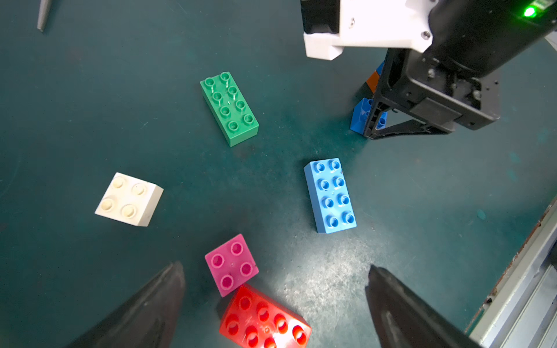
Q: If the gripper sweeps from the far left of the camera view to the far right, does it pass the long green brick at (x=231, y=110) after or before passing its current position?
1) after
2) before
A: 2)
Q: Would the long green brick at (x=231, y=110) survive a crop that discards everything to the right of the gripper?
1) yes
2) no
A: 1)
